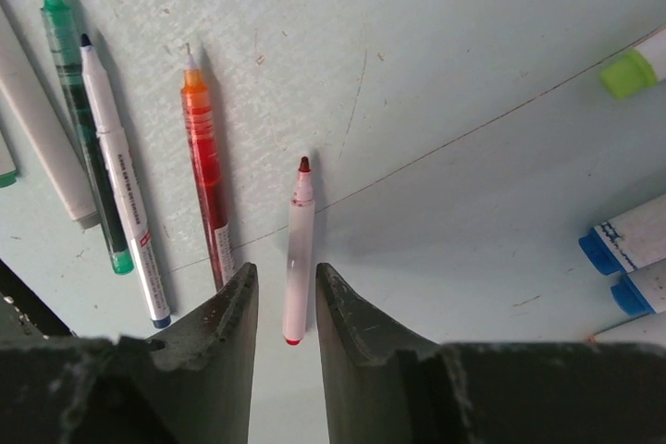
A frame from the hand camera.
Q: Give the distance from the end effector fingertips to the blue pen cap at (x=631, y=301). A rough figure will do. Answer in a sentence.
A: The fingertips are 4 inches from the blue pen cap at (x=631, y=301).
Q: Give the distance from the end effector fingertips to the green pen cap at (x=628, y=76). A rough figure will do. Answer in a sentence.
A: The fingertips are 4 inches from the green pen cap at (x=628, y=76).
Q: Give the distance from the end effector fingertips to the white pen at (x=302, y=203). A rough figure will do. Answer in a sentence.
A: The fingertips are 1 inch from the white pen at (x=302, y=203).
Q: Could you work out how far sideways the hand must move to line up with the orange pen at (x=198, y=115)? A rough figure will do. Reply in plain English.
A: 1 inch to the left to line up with the orange pen at (x=198, y=115).
